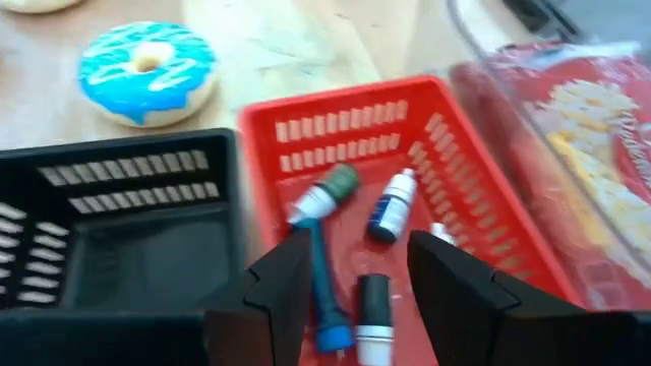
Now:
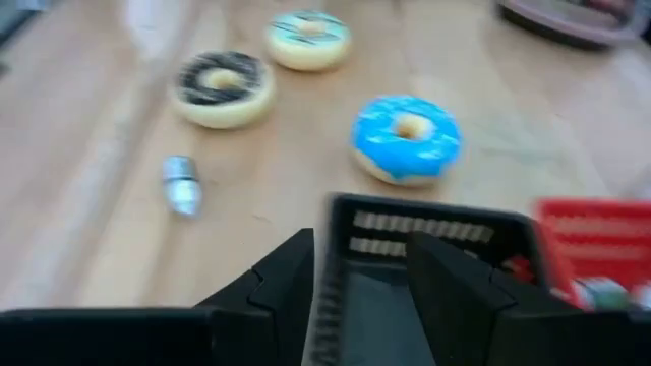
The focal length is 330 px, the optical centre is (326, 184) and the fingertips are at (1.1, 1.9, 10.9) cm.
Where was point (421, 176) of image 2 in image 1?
[164, 112]
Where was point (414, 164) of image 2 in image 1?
[151, 99]
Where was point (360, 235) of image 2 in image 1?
[76, 194]
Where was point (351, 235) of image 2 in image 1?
[67, 197]
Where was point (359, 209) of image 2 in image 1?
[43, 166]
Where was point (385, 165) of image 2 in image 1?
[116, 108]
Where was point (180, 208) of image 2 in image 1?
out of view
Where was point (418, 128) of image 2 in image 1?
[160, 57]
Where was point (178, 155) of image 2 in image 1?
out of view
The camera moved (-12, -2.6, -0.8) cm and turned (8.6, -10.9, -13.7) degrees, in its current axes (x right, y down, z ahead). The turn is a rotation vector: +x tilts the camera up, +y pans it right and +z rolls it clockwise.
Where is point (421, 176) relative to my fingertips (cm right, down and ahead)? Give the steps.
In image 1: (164, 112)
Lens distortion: small
Without the rotation = (164, 112) rotated by (-8.6, 10.9, 13.7) degrees = (252, 140)
Parallax in x = 252 - 421 = -169 px
Pixels from centre = 252 - 326 = -74 px
Depth = (focal length · move right - pixels from centre · move ahead) / parallax = (330 · (-12) - (-74) · (-0.8)) / (-169) = (-3960 - 59.2) / (-169) = -4019.2 / (-169) = 23.8 cm
Right of the camera = (x - centre x) · depth / focal length = (421 - 326) · 23.8 / 330 = 6.9 cm
Down from the camera = (y - centre y) · depth / focal length = (176 - 184) · 23.8 / 330 = -0.6 cm
Offset = (right, down, depth) - fingertips = (6.9, -0.6, 23.8) - (1.1, 1.9, 10.9) = (5.8, -2.5, 12.9) cm
Would the fingertips close on that exact spot? no
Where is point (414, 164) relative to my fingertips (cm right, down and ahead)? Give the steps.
In image 1: (151, 99)
Lens distortion: small
Without the rotation = (151, 99) rotated by (-8.6, 10.9, 13.7) degrees = (245, 126)
Parallax in x = 245 - 414 = -169 px
Pixels from centre = 245 - 326 = -81 px
Depth = (focal length · move right - pixels from centre · move ahead) / parallax = (330 · (-12) - (-81) · (-0.8)) / (-169) = (-3960 - 64.8) / (-169) = -4024.8 / (-169) = 23.8 cm
Right of the camera = (x - centre x) · depth / focal length = (414 - 326) · 23.8 / 330 = 6.3 cm
Down from the camera = (y - centre y) · depth / focal length = (164 - 184) · 23.8 / 330 = -1.4 cm
Offset = (right, down, depth) - fingertips = (6.3, -1.4, 23.8) - (1.1, 1.9, 10.9) = (5.2, -3.3, 12.9) cm
Would the fingertips close on that exact spot? no
